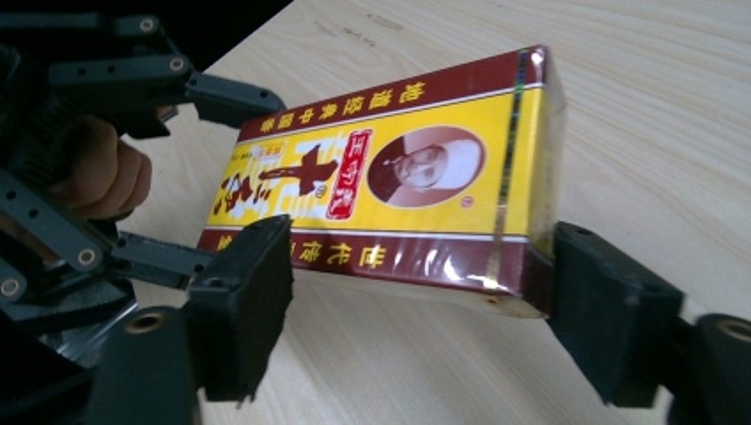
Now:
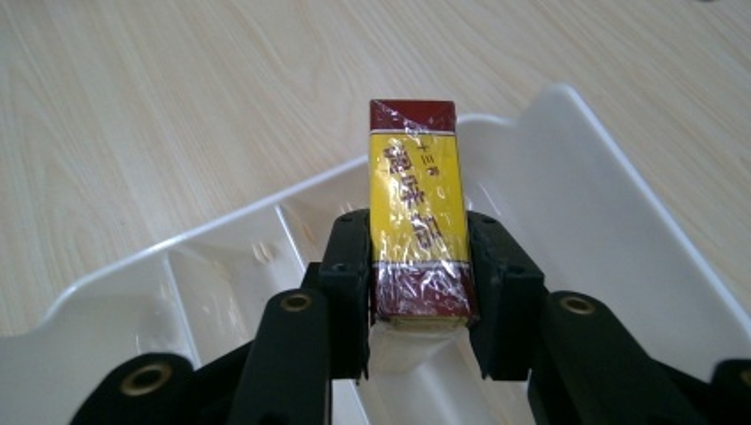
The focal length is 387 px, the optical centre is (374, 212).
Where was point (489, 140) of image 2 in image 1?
out of view
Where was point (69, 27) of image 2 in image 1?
[359, 325]
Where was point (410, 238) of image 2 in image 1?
moved
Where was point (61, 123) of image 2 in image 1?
out of view
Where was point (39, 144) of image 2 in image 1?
out of view
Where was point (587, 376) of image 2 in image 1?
on the gripper
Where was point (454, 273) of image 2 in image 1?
moved
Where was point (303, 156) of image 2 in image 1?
out of view
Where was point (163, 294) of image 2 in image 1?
out of view
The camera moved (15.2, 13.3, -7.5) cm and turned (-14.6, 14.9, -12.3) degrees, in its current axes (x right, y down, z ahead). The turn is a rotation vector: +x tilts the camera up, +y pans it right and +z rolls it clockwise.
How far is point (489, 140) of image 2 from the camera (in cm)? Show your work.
Same point in image 1: out of view, so can't triangulate
Depth by eye ≈ 19.9 cm
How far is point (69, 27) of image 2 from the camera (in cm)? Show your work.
Same point in image 1: (359, 325)
Lens distortion: small
Corrected for the turn = (359, 325) rotated by (14.6, -14.9, 12.3) degrees = (244, 210)
Parallax in y = 210 - 27 = 183 px
Pixels from centre = 210 - 212 = -2 px
Depth = (focal length × move down - pixels from centre × move ahead) / parallax = (387 × 13.3 - (-2) × (-7.5)) / 183 = (5147.1 - 15) / 183 = 5132.1 / 183 = 28.0 cm
